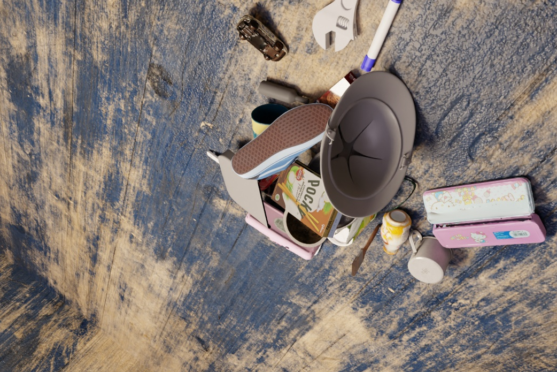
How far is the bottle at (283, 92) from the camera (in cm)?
103.3
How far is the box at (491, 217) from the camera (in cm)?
97.0
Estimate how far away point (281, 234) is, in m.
1.237
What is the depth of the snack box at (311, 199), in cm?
103.5
